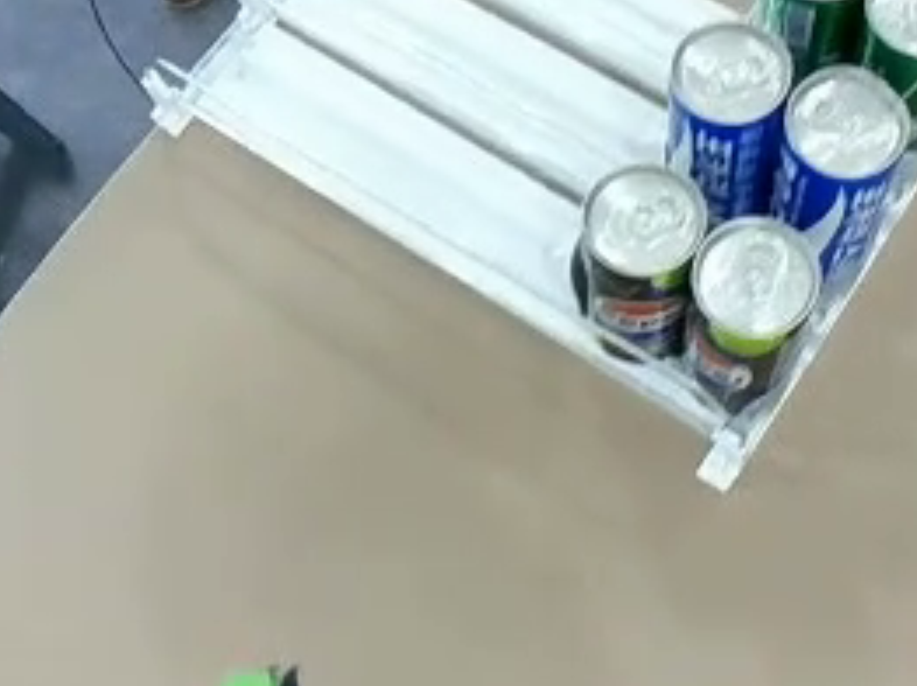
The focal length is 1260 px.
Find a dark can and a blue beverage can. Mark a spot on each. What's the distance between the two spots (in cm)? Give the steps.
Dark can: at (754, 267), depth ≈ 50.8 cm
Blue beverage can: at (729, 64), depth ≈ 52.4 cm
Offset across the image ≈ 8.6 cm
Depth offset = 52.4 - 50.8 = 1.6 cm
Straight-line distance = √(offset across the image² + depth offset²) = √(8.6² + 1.6²) = 8.7 cm
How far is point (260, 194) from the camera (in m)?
0.658
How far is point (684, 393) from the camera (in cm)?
60.5
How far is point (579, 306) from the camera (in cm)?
58.1
